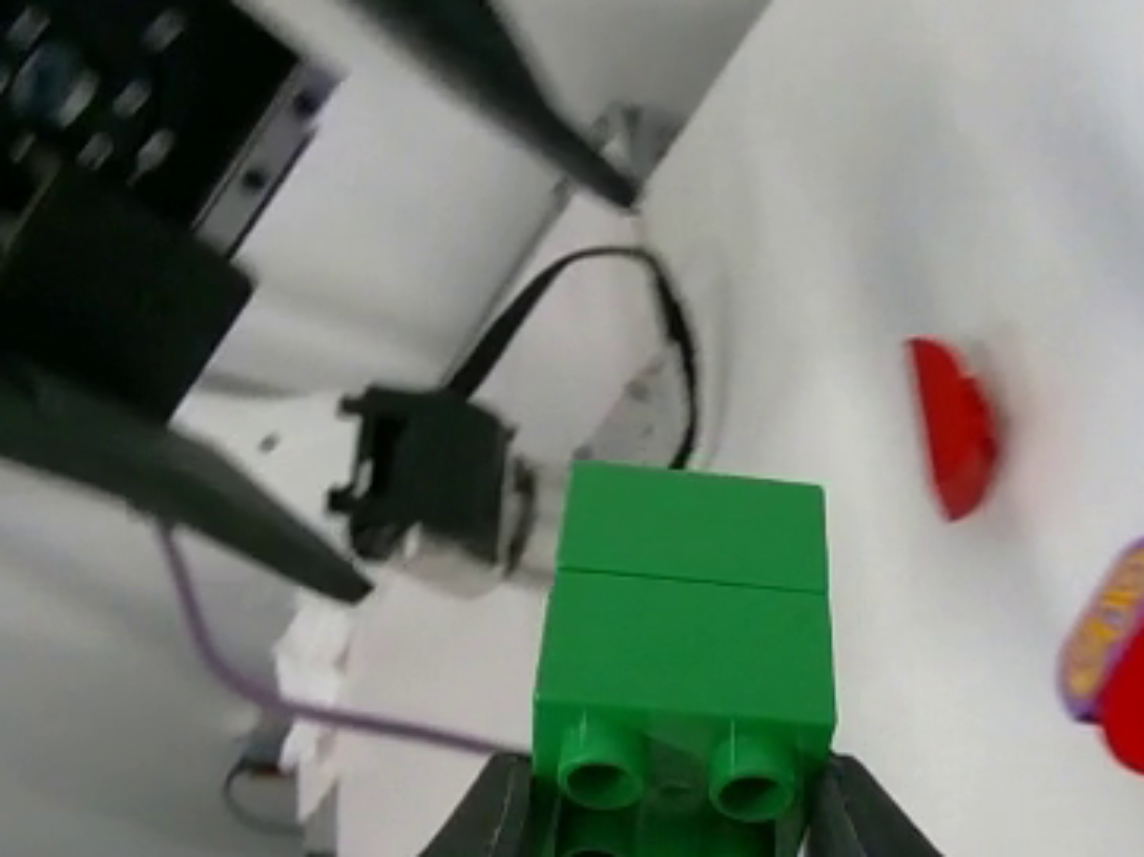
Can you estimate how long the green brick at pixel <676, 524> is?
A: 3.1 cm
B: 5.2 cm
A: 3.1 cm
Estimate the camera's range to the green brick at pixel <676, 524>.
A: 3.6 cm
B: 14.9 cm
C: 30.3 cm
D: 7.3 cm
B: 14.9 cm
